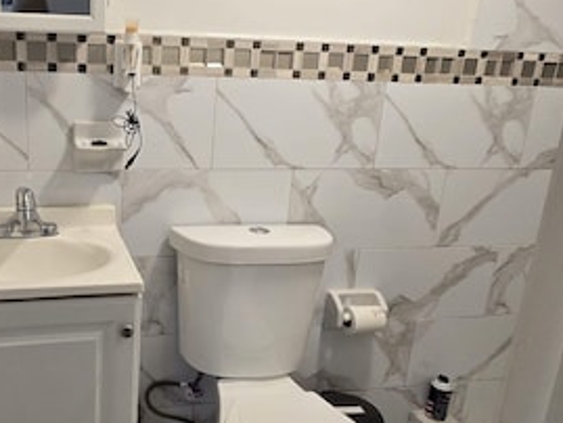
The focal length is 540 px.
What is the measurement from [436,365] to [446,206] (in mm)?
578

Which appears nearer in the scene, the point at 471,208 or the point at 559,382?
the point at 559,382

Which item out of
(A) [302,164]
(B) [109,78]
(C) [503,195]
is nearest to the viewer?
(B) [109,78]

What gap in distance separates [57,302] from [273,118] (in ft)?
2.86

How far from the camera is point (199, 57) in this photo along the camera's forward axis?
1528 mm

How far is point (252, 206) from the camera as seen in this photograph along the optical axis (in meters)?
1.69

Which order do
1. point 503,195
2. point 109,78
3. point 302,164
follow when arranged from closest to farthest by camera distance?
point 109,78 < point 302,164 < point 503,195

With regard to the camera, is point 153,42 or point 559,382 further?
point 153,42

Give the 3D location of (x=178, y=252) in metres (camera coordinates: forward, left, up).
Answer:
(1.55, 0.31, -0.12)

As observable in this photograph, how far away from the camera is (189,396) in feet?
5.74

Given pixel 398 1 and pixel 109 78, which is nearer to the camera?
pixel 109 78

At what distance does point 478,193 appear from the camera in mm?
1996

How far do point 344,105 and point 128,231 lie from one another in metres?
0.75

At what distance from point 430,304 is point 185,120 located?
107 cm

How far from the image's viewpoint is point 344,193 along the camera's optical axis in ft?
5.91

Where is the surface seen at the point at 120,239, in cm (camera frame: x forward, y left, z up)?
(143, 45, -8)

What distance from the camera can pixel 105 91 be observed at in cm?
144

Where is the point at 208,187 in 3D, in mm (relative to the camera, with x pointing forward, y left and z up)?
(1621, 234, 72)

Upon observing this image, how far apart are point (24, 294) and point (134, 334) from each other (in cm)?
26

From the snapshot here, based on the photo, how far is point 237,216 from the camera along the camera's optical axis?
5.48 ft

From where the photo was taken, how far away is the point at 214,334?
1.53 meters

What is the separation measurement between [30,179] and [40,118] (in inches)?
6.9

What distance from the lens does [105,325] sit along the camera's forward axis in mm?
1115
